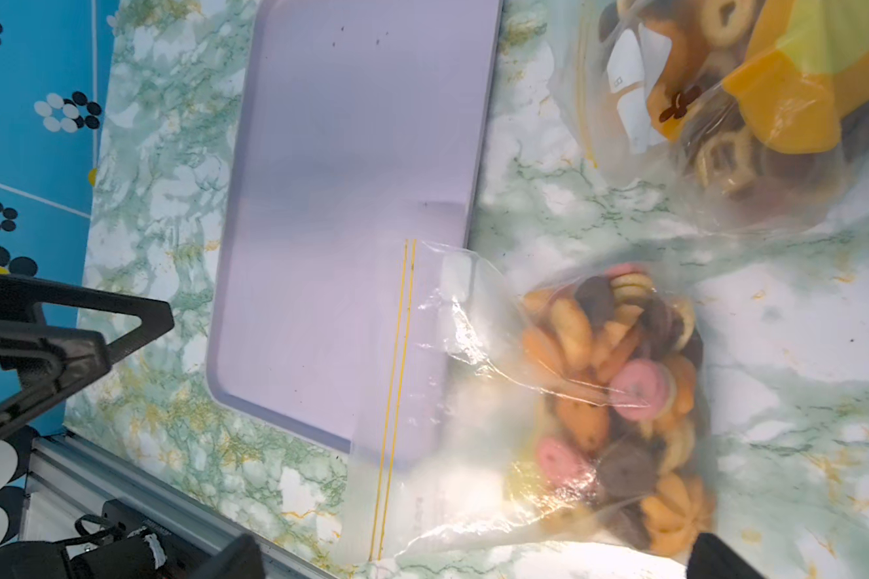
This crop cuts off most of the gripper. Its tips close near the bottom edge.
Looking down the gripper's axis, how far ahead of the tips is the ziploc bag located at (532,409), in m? 0.168
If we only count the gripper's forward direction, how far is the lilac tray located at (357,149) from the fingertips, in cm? 32.4
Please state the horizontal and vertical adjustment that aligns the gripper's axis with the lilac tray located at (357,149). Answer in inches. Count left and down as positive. (3.6, -1.4)
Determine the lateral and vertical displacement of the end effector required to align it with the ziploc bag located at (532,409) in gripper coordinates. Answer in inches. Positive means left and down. (-1.7, 3.7)
